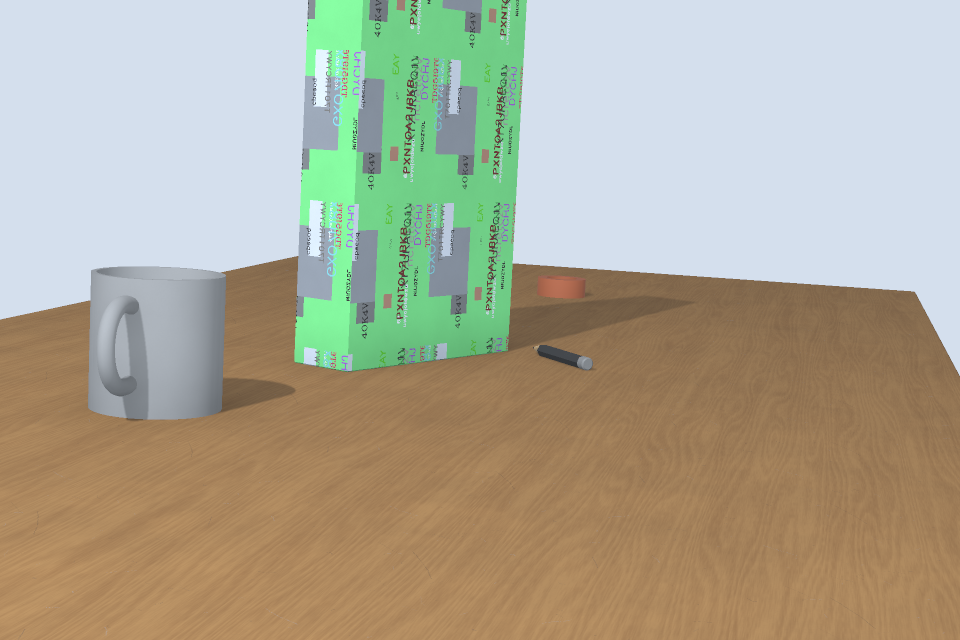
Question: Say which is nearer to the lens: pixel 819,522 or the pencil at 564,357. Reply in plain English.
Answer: Between pixel 819,522 and the pencil at 564,357, the one more in the foreground is pixel 819,522.

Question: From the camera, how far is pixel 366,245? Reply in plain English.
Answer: Pixel 366,245 appears at a camera distance of 1.138 m.

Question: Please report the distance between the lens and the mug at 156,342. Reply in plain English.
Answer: The mug at 156,342 lies at roughly 0.924 m from the camera.

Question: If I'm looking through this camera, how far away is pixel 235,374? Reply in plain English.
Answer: The range from the camera to pixel 235,374 is 1.104 m.

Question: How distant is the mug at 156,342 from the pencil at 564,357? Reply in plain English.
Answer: The mug at 156,342 lies at a distance from the pencil at 564,357 of about 0.391 m.

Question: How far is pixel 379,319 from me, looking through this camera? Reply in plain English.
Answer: Pixel 379,319 lies at roughly 1.158 m from the camera.

